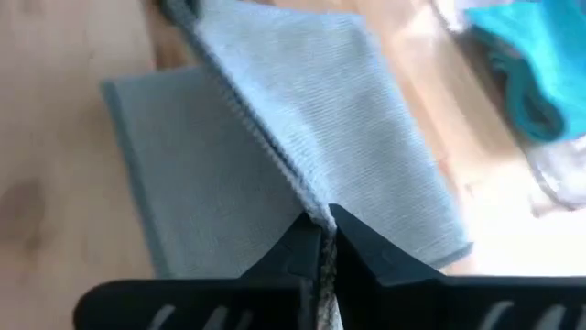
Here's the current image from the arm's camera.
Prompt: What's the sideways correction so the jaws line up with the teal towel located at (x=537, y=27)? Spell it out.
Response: Eight inches right

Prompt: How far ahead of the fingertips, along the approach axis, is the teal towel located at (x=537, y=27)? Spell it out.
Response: Eight inches

